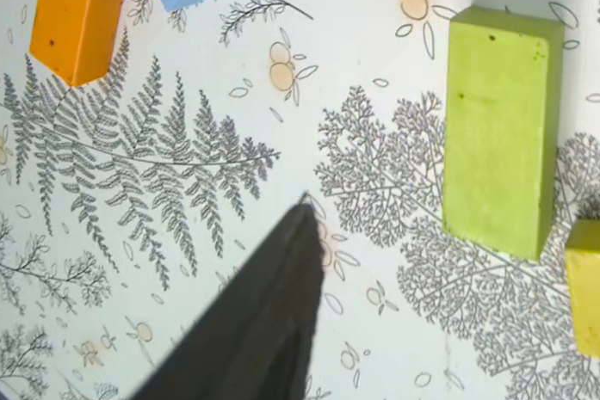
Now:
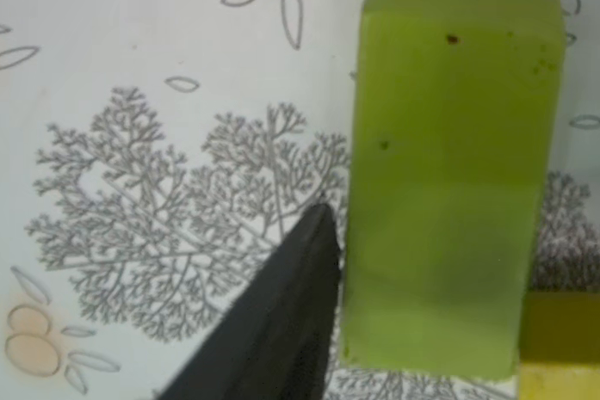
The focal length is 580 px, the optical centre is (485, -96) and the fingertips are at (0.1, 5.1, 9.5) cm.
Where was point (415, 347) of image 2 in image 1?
[485, 231]
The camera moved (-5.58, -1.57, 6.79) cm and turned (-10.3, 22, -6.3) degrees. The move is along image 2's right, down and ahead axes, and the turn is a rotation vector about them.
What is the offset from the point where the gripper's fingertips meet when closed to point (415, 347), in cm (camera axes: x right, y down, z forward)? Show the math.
Same point in image 1: (485, 231)
Lens distortion: small
Without the rotation = (485, 231) rotated by (10.3, -22, 6.3) degrees = (229, 111)
Shift in y = 111 − 347 = -236 px
Pixels from centre = 111 − (-96) = 207 px
Depth = (focal length × move down − pixels from centre × move ahead) ÷ shift = (580 × (-1.57) − 207 × 6.79) ÷ (-236) = (-910.6 − 1405.53) ÷ (-236) = -2316.13 ÷ (-236) = 9.8 cm
Right of the camera ≈ -1.2 cm
Down from the camera ≈ 7.0 cm
From the fingertips = (right, down, depth) − fingertips = (-1.2, 7.0, 9.8) − (0.1, 5.1, 9.5) = (-1.3, 1.9, 0.3) cm
Between the fingers? no
